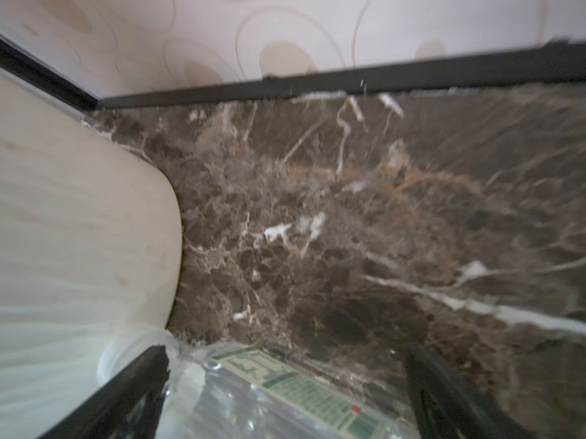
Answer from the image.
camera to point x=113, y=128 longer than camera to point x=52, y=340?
yes

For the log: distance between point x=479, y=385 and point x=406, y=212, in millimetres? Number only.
72

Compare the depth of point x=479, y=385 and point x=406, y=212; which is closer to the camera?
point x=479, y=385

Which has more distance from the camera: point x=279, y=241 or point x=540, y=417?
point x=279, y=241

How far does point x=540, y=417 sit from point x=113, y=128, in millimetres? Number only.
446

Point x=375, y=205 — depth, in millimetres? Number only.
135

